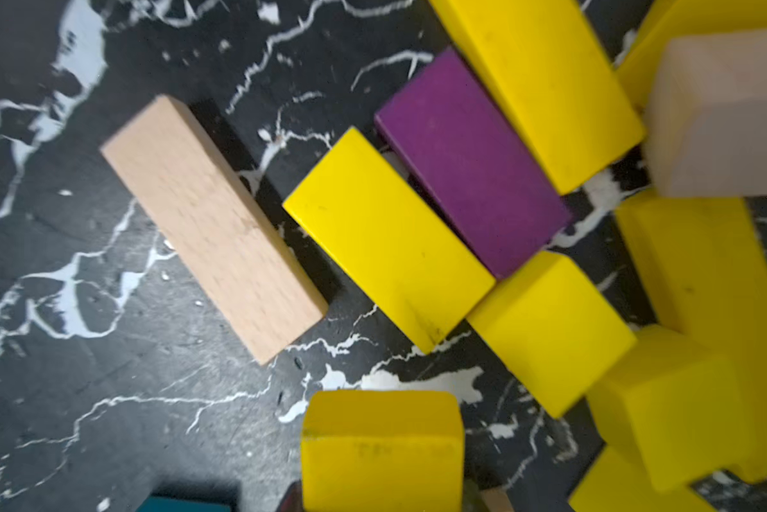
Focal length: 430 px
nearest pick (the table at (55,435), the purple block) = The purple block.
real length of the purple block = 5.8 centimetres.
the purple block_width = 2.9 centimetres.
3D distance between the tan cube at (735,114) and the purple block at (468,160) = 6.2 centimetres.
the tan cube z-depth = 10.1 centimetres.
